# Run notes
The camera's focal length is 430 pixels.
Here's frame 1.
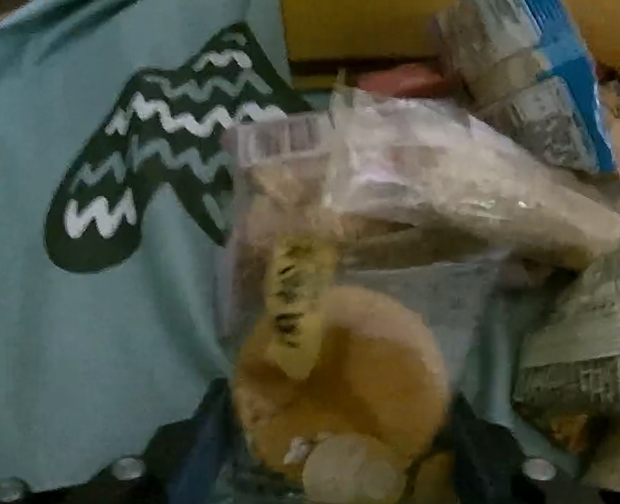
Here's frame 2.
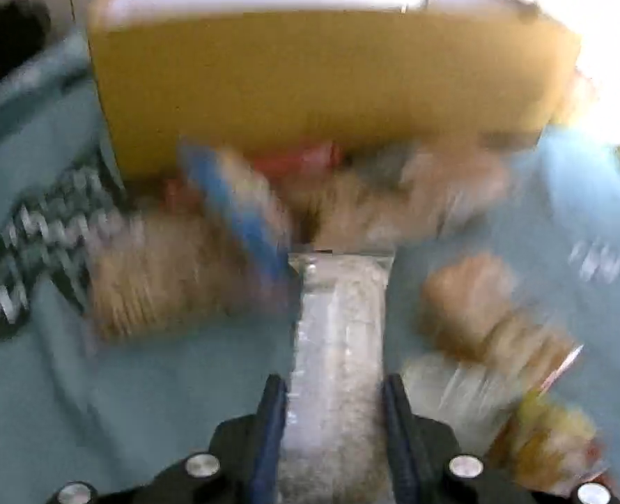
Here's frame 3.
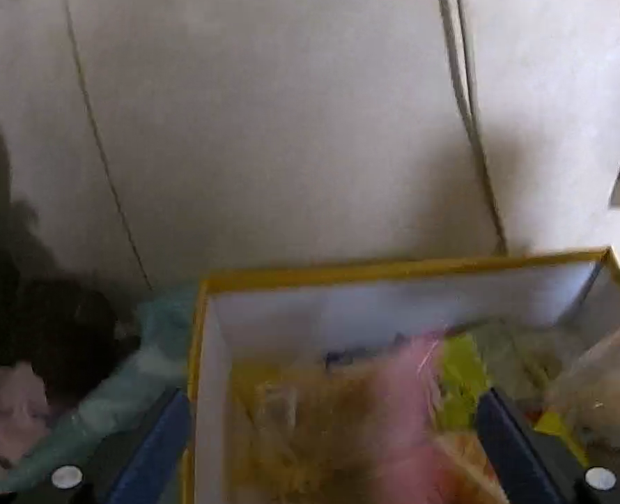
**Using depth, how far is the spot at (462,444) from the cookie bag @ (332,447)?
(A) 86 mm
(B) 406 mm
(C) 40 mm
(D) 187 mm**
(A)

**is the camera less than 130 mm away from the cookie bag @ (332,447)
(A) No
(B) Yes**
(A)

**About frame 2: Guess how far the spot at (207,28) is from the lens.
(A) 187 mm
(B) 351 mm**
(A)

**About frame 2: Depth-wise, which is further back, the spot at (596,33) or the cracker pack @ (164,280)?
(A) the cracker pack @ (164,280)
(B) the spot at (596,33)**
(B)

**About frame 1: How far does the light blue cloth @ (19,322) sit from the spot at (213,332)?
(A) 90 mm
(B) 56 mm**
(A)

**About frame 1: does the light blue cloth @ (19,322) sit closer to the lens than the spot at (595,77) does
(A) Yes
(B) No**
(B)

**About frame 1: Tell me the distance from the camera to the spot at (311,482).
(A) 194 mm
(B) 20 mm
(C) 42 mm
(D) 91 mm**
(D)

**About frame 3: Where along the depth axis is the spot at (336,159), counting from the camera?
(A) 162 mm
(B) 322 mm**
(B)

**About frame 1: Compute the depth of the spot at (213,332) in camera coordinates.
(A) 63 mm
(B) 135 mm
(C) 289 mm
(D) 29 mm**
(B)

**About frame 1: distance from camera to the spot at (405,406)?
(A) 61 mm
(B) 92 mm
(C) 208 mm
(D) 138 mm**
(B)

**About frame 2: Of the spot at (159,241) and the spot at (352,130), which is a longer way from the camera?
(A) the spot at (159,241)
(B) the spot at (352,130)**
(B)

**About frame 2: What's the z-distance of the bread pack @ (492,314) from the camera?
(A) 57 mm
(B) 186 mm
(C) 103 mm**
(B)

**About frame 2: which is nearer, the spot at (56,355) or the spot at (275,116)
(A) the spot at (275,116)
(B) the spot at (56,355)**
(B)

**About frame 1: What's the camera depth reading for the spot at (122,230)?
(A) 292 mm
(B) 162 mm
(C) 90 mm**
(B)

